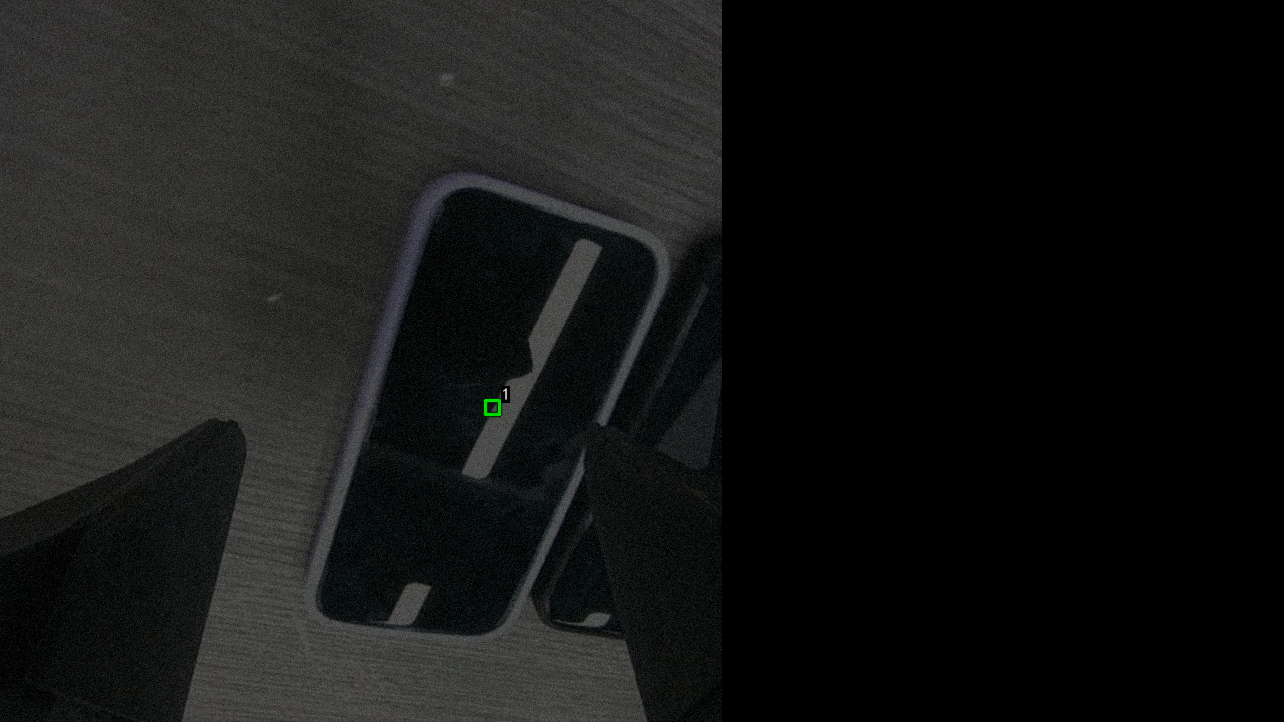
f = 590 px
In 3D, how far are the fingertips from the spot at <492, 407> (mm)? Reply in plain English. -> 37 millimeters, roughly.
